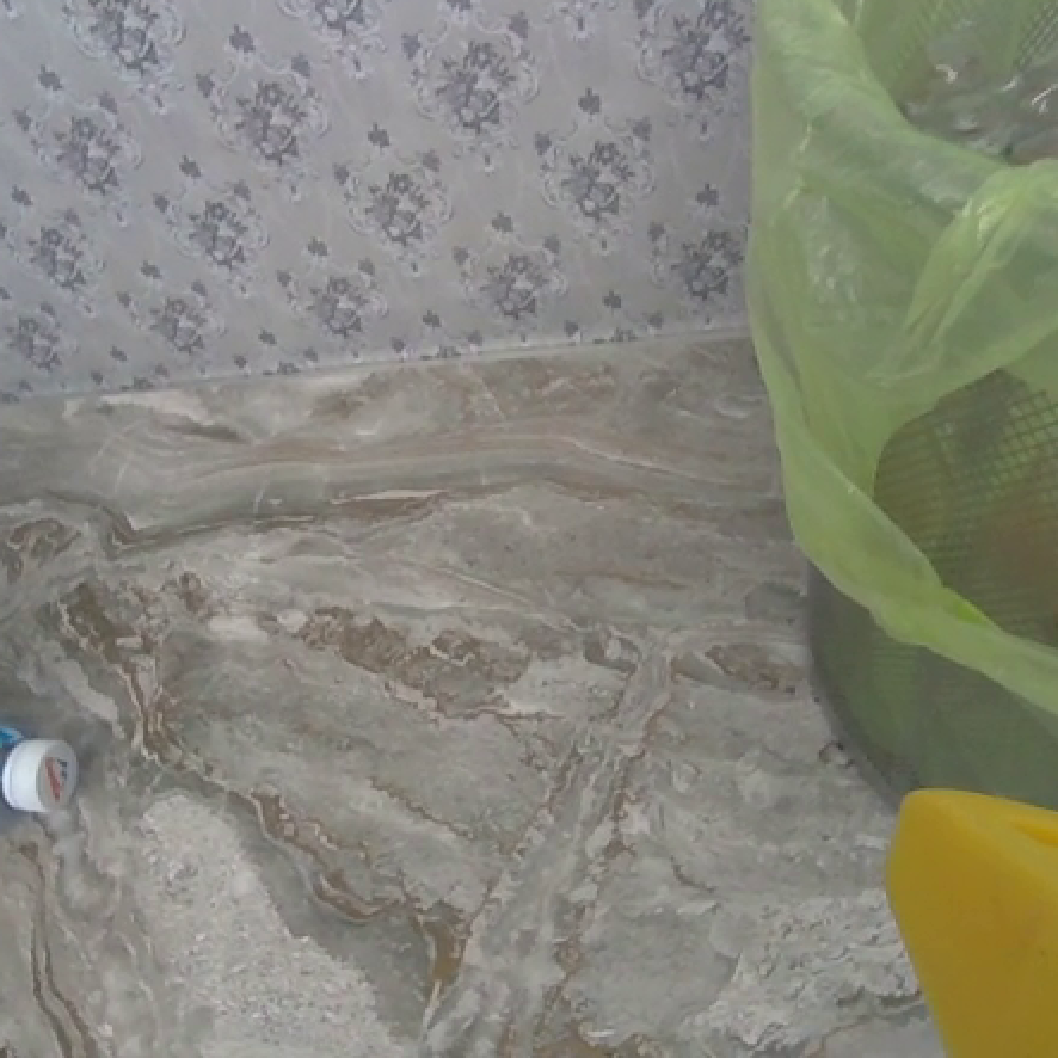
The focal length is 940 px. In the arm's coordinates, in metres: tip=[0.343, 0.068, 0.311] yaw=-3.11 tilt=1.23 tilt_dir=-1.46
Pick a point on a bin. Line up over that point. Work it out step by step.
Bin: pixel (901, 395)
Going straight down, the gripper lands: below the image
Offset right in the image ≈ 0.086 m
Offset up in the image ≈ 0.103 m
Image right, in the arm's axes = (cos(yaw), sin(yaw)) = (cos(-3.11), sin(-3.11)) = (-1.000, -0.032)
Image up, in the arm's axes = (-sin(yaw), cos(yaw)) = (0.032, -1.000)
Move = offset right × image right + offset up × image up = 0.086 × (-1.000, -0.032) + 0.103 × (0.032, -1.000) = (-0.083, -0.106) m
Goal = tip + move = (0.343, 0.068) + (-0.083, -0.106) = (0.260, -0.038) m
Length of the move = √((-0.083)² + (-0.106)²) = 0.135 m
Lined up before the move (within 0.02 m)? 0.135 ≥ 0.02, so no
